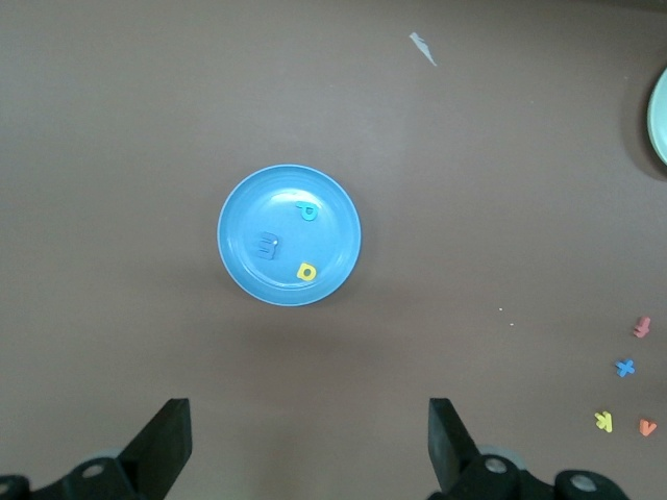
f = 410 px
Would you mind estimating how wide the blue plate at <288, 224> is? No need to be exact. -> around 8 inches
How far back from the lens is the blue plate at <288, 224>? No need to be exact. -> around 23 inches
